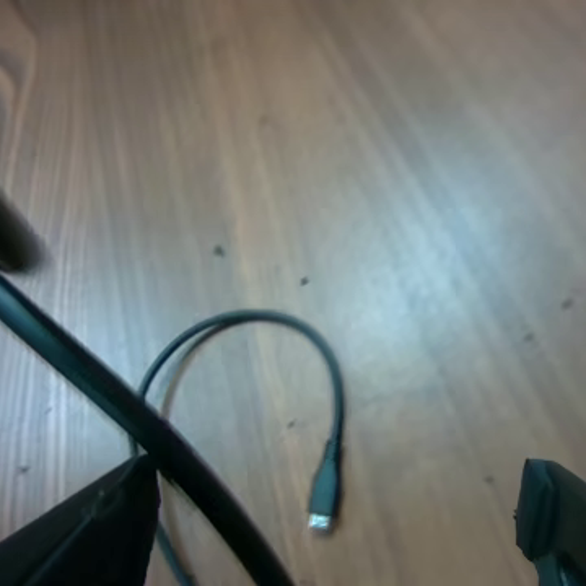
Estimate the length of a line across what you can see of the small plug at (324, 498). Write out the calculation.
Physical size: about 4.5 cm
Endpoints: (318, 531), (336, 444)
Apparent size = sqrt((336 - 318)^2 + (531 - 444)^2) = 89 px
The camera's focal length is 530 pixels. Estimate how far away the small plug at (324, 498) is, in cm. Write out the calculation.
Distance from the camera = focal length * physical size / apparent size = 530 * 4.5 / 89 = 26.8 cm
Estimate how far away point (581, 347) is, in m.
0.28
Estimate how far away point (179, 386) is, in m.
0.33
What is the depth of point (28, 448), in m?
0.34
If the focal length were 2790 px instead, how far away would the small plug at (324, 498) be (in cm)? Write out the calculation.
Distance from the camera = focal length * physical size / apparent size = 2790 * 4.5 / 89 = 141.1 cm
